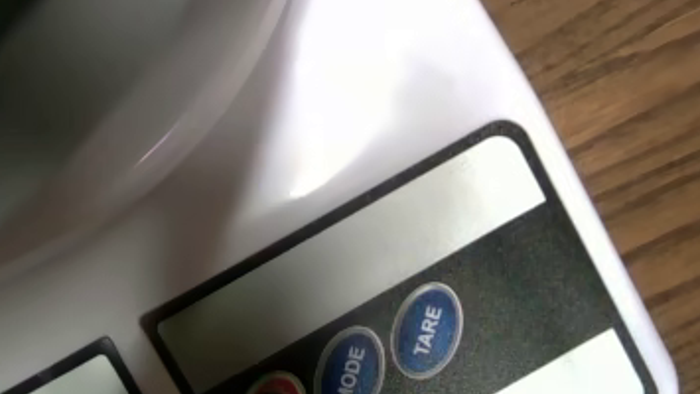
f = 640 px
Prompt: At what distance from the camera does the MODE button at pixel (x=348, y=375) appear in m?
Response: 0.103

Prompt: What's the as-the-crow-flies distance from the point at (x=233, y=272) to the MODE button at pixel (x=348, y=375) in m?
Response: 0.025

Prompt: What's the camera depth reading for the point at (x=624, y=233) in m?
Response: 0.130

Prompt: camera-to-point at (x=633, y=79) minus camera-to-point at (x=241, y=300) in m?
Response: 0.034

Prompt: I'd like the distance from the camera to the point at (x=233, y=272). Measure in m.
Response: 0.099

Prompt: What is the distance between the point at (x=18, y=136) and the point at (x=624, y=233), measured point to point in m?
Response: 0.110

